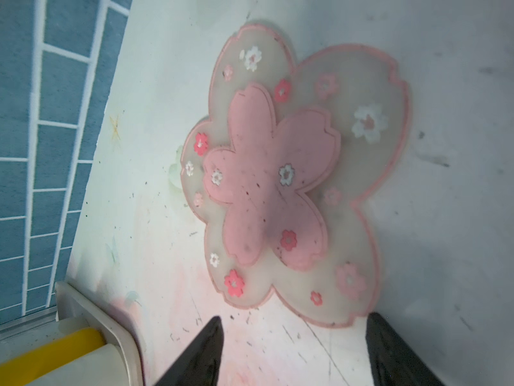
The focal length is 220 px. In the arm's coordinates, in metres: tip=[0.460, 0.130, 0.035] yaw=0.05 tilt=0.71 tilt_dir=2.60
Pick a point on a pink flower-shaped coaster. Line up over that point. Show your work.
Pink flower-shaped coaster: at (297, 145)
Spot straight below the gripper: (315, 301)
Gap right in the picture ≈ -0.011 m
Gap up in the picture ≈ 0.075 m
Picture right, in the arm's axes = (cos(yaw), sin(yaw)) = (cos(0.05), sin(0.05)) = (0.999, 0.050)
Picture up, in the arm's axes = (-sin(yaw), cos(yaw)) = (-0.050, 0.999)
Move = gap right × picture right + gap up × picture up = -0.011 × (0.999, 0.050) + 0.075 × (-0.050, 0.999) = (-0.015, 0.074) m
Target = tip + move = (0.460, 0.130) + (-0.015, 0.074) = (0.445, 0.204) m
Length of the move = √((-0.015)² + 0.074²) = 0.076 m
Lined up already (within 0.02 m)? 0.076 ≥ 0.02, so no
